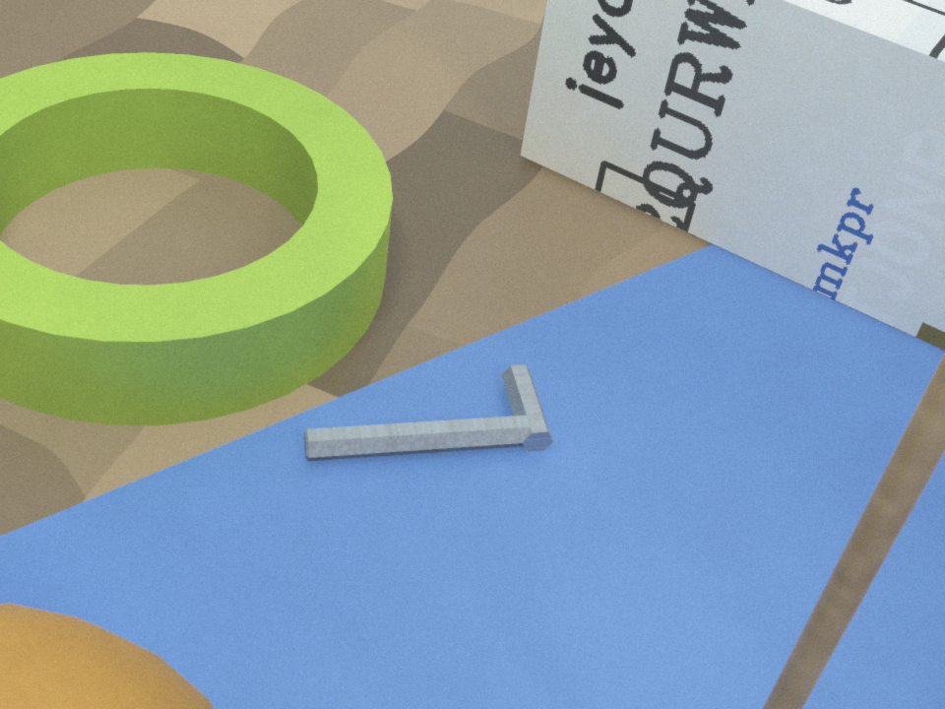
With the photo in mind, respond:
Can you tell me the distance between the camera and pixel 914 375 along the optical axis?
304 mm

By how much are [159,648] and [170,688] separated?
0.248 ft

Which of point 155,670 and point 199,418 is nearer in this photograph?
point 155,670

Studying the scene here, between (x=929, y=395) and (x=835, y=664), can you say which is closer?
(x=929, y=395)

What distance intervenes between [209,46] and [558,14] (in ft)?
0.381

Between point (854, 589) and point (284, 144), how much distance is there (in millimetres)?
205

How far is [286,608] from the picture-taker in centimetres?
23.4

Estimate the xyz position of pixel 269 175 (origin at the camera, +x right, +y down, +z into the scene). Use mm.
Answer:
(-52, -46, 322)

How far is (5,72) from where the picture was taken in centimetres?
35.4

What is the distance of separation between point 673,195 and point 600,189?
22mm

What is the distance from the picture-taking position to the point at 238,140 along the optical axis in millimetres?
321

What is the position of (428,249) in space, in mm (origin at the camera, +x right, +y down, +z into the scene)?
(-11, -27, 318)

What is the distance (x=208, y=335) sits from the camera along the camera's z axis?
25.1 centimetres

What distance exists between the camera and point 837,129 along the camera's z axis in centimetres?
29.5

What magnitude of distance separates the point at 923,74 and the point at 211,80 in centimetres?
17.2

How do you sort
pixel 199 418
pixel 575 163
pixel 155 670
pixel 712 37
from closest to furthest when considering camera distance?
1. pixel 155 670
2. pixel 199 418
3. pixel 712 37
4. pixel 575 163

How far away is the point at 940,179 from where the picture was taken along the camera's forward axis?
0.944 feet

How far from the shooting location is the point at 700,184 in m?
0.324

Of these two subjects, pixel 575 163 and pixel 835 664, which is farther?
pixel 575 163

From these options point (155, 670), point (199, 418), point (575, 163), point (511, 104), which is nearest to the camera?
point (155, 670)

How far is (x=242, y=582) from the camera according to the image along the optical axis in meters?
0.237

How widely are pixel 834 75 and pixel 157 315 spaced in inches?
6.34

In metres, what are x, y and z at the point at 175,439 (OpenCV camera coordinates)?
(-0.062, 0.018, 0.262)
